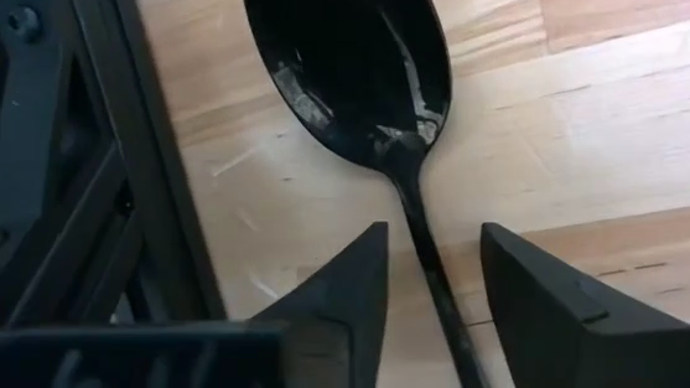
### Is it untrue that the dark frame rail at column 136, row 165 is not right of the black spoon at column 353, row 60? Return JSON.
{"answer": "no"}

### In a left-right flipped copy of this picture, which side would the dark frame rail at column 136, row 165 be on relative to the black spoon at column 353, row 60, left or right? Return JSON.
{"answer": "right"}

